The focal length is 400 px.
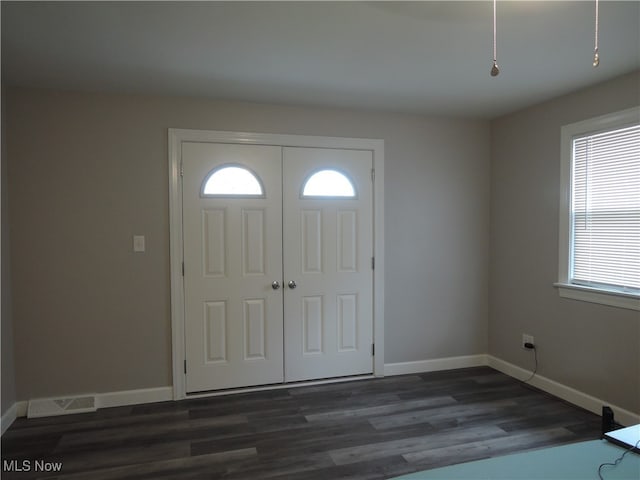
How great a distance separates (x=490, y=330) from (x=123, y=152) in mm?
3778

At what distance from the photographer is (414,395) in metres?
3.34

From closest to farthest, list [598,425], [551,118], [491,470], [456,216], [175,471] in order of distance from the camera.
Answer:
[491,470]
[175,471]
[598,425]
[551,118]
[456,216]

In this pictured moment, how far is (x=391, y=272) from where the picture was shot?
12.4 feet

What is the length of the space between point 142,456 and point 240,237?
1.69 metres

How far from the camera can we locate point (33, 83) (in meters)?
2.86

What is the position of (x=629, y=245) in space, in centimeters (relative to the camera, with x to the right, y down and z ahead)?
(216, 4, 277)

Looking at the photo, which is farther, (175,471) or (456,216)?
(456,216)

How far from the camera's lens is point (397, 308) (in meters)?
3.81

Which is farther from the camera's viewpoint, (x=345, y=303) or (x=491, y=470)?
(x=345, y=303)

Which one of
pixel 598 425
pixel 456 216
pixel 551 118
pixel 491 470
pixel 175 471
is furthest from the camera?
pixel 456 216

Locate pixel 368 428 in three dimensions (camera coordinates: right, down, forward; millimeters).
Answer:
(341, 1326, 2793)

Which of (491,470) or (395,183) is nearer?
(491,470)

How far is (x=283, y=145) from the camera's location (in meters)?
3.44

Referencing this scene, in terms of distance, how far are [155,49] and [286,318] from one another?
7.41 ft

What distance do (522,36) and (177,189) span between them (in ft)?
8.53

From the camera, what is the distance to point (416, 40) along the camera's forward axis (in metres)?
2.26

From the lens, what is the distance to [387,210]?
3.74 meters

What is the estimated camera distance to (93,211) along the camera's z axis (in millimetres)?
3074

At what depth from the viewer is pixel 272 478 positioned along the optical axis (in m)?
2.24

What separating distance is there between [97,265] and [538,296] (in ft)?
12.1

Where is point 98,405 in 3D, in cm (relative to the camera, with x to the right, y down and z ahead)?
(-173, 129, 310)

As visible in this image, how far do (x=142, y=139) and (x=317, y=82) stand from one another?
146 centimetres
